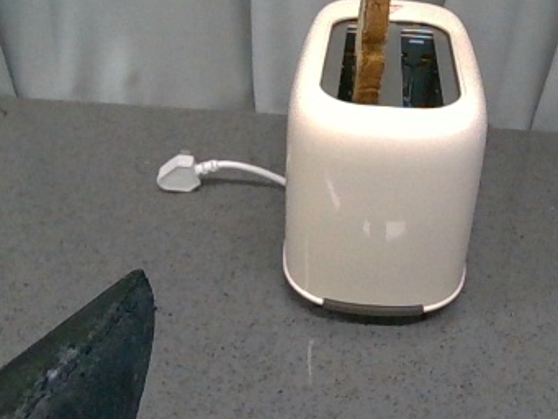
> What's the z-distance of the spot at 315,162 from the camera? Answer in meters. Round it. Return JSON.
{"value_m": 0.40}
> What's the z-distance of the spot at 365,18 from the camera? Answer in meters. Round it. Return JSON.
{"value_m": 0.37}
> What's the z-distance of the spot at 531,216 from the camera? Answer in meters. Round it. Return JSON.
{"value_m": 0.56}
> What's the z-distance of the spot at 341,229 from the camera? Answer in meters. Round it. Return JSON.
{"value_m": 0.42}
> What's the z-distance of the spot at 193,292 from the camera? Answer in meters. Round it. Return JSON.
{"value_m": 0.49}
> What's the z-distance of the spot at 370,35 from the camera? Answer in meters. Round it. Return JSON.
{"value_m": 0.37}
